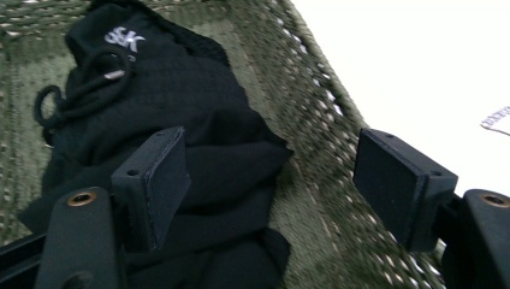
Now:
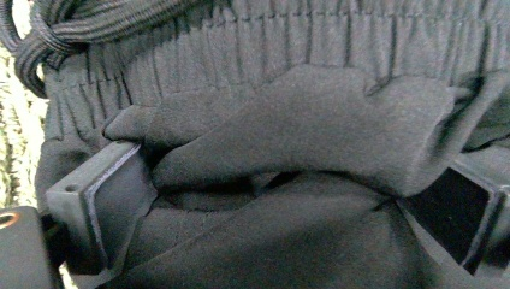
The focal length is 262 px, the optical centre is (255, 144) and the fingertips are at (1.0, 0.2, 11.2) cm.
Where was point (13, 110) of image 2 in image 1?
[23, 157]
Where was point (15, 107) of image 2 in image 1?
[24, 156]
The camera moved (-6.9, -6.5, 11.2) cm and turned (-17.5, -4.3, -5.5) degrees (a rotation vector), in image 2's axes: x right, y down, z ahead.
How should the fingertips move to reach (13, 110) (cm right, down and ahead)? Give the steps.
Same point in image 1: (23, 157)
Lens distortion: small
Corrected for the turn = (23, 157) rotated by (17.5, 4.3, 5.5) degrees = (51, 56)
Disparity in y = 56 - 110 = -54 px
Pixels from centre = 56 - 144 = -88 px
Depth = (focal length × move down - pixels from centre × move ahead) / disparity = (262 × (-6.5) - (-88) × 11.2) / (-54) = (-1703 - (-985.6)) / (-54) = -717.4 / (-54) = 13.3 cm
Right of the camera = (x - centre x) × depth / focal length = (13 - 255) × 13.3 / 262 = -12.3 cm
Down from the camera = (y - centre y) × depth / focal length = (110 - 144) × 13.3 / 262 = -1.7 cm
From the fingertips = (right, down, depth) - fingertips = (-12.3, -1.7, 13.3) - (1.0, 0.2, 11.2) = (-13.3, -1.9, 2.1) cm
Between the fingers? no
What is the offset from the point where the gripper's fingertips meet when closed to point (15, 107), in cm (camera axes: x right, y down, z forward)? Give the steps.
Same point in image 1: (24, 156)
Lens distortion: small
Corrected for the turn = (24, 156) rotated by (17.5, 4.3, 5.5) degrees = (51, 55)
Disparity in y = 55 - 107 = -52 px
Pixels from centre = 55 - 144 = -89 px
Depth = (focal length × move down - pixels from centre × move ahead) / disparity = (262 × (-6.5) - (-89) × 11.2) / (-52) = (-1703 - (-996.8)) / (-52) = -706.2 / (-52) = 13.6 cm
Right of the camera = (x - centre x) × depth / focal length = (15 - 255) × 13.6 / 262 = -12.5 cm
Down from the camera = (y - centre y) × depth / focal length = (107 - 144) × 13.6 / 262 = -1.9 cm
From the fingertips = (right, down, depth) - fingertips = (-12.5, -1.9, 13.6) - (1.0, 0.2, 11.2) = (-13.5, -2.1, 2.4) cm
Between the fingers? no
